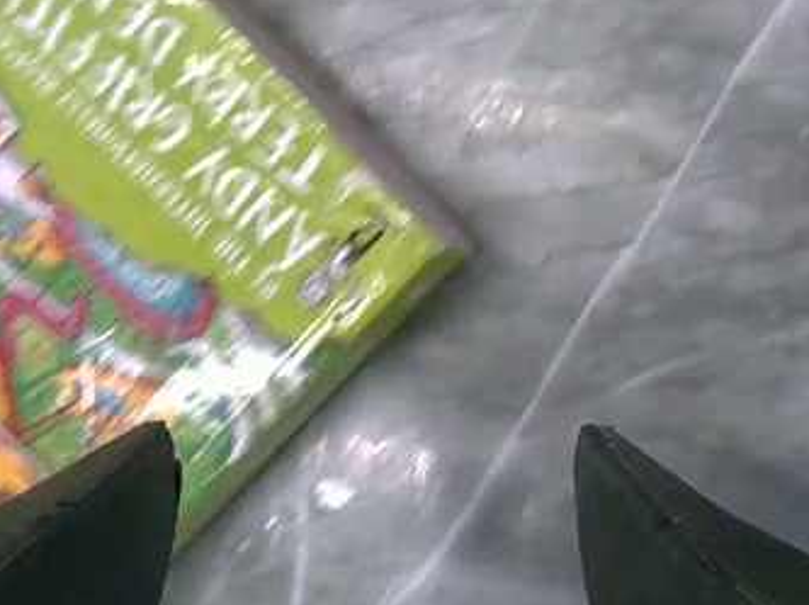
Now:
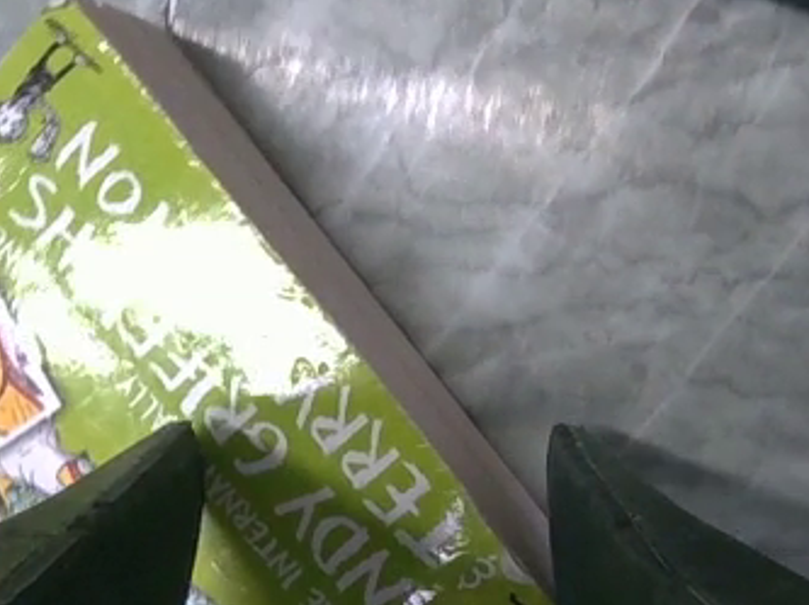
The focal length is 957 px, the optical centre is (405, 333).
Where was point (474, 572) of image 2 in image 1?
[337, 192]
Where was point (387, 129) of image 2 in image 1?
out of view
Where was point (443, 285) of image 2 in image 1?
[320, 18]
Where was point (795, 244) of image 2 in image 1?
out of view
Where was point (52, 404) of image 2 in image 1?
[12, 126]
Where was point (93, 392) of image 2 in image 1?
[42, 109]
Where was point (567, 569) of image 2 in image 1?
on the gripper
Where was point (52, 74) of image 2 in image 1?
out of view
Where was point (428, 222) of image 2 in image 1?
out of view
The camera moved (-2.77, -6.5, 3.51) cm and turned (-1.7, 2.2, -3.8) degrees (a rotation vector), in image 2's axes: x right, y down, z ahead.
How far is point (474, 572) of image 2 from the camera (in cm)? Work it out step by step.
Match in image 1: (337, 192)
Lens distortion: small
Without the rotation = (337, 192) rotated by (1.7, -2.2, 3.8) degrees = (310, 157)
Parallax in y = 157 - 572 = -415 px
Pixels from centre = 157 - 333 = -176 px
Depth = (focal length * move down - pixels from centre * move ahead) / parallax = (957 * (-6.5) - (-176) * 3.51) / (-415) = (-6220.5 - (-617.76)) / (-415) = -5602.74 / (-415) = 13.5 cm
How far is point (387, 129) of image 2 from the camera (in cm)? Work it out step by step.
Match in image 1: out of view, so can't triangulate
Estimated depth ≈ 16.4 cm
